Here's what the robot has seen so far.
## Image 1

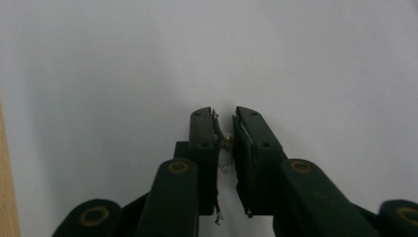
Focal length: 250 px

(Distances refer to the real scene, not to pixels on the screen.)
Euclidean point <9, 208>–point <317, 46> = 18.8cm
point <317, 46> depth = 12.2cm
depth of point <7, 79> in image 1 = 12.1cm
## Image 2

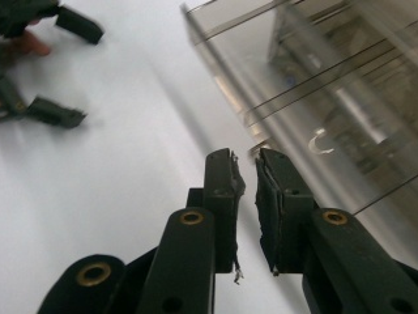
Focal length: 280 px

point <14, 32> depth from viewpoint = 27.1cm
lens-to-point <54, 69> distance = 28.5cm
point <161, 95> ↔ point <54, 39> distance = 13.9cm
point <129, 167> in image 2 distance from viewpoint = 23.9cm
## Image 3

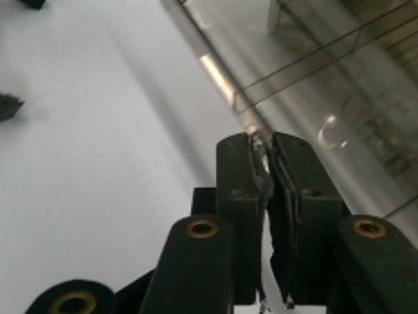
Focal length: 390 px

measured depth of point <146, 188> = 23.8cm
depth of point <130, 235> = 22.7cm
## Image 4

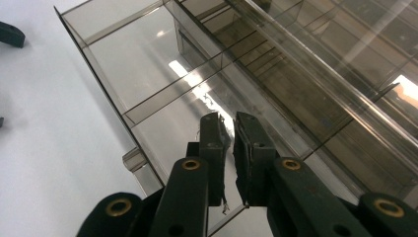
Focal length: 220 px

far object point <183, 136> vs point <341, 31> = point <341, 31>
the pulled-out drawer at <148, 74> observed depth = 22.0cm
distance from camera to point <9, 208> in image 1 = 13.6cm
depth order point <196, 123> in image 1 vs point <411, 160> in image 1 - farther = point <411, 160> in image 1
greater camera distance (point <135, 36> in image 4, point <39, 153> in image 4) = point <135, 36> in image 4
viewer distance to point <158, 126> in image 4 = 20.0cm
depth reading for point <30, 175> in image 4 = 18.3cm
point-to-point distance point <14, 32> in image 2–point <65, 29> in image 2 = 4.4cm
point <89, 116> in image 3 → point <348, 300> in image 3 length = 22.4cm
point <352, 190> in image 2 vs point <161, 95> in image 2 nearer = point <352, 190> in image 2
